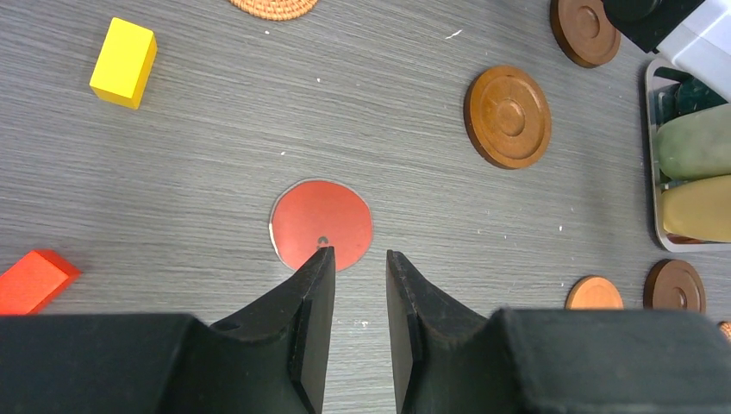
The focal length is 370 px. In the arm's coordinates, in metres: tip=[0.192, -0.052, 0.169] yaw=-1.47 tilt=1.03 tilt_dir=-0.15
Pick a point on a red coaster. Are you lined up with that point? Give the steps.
Red coaster: pixel (321, 222)
Spot straight below the gripper: (285, 250)
Offset right in the image ≈ 0.029 m
Offset up in the image ≈ 0.023 m
Image right, in the arm's axes = (cos(yaw), sin(yaw)) = (cos(-1.47), sin(-1.47)) = (0.101, -0.995)
Image up, in the arm's axes = (-sin(yaw), cos(yaw)) = (0.995, 0.101)
Move = offset right × image right + offset up × image up = 0.029 × (0.101, -0.995) + 0.023 × (0.995, 0.101) = (0.026, -0.027) m
Target = tip + move = (0.192, -0.052) + (0.026, -0.027) = (0.218, -0.079) m
Length of the move = √(0.026² + (-0.027)²) = 0.037 m
Lined up (within 0.02 m)? 0.037 ≥ 0.02, so no
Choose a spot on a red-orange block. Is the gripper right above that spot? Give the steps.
Red-orange block: pixel (34, 280)
Spot straight below the gripper: (285, 250)
Offset right in the image ≈ -0.151 m
Offset up in the image ≈ -0.017 m
Image right, in the arm's axes = (cos(yaw), sin(yaw)) = (cos(-1.47), sin(-1.47)) = (0.101, -0.995)
Image up, in the arm's axes = (-sin(yaw), cos(yaw)) = (0.995, 0.101)
Move = offset right × image right + offset up × image up = -0.151 × (0.101, -0.995) + (-0.017) × (0.995, 0.101) = (-0.032, 0.149) m
Target = tip + move = (0.192, -0.052) + (-0.032, 0.149) = (0.160, 0.097) m
Length of the move = √((-0.032)² + 0.149²) = 0.152 m
Lined up (within 0.02 m)? 0.152 ≥ 0.02, so no
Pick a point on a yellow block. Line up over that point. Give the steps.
Yellow block: pixel (123, 62)
Spot straight below the gripper: (285, 250)
Offset right in the image ≈ -0.114 m
Offset up in the image ≈ 0.124 m
Image right, in the arm's axes = (cos(yaw), sin(yaw)) = (cos(-1.47), sin(-1.47)) = (0.101, -0.995)
Image up, in the arm's axes = (-sin(yaw), cos(yaw)) = (0.995, 0.101)
Move = offset right × image right + offset up × image up = -0.114 × (0.101, -0.995) + 0.124 × (0.995, 0.101) = (0.112, 0.126) m
Target = tip + move = (0.192, -0.052) + (0.112, 0.126) = (0.304, 0.074) m
Length of the move = √(0.112² + 0.126²) = 0.169 m
Lined up already (within 0.02 m)? 0.169 ≥ 0.02, so no
